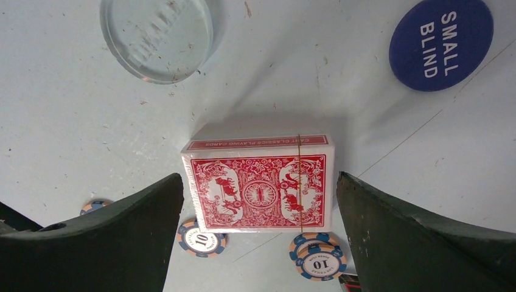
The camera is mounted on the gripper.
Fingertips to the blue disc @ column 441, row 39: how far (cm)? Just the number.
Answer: 11.8
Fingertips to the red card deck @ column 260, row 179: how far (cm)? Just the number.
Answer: 1.0
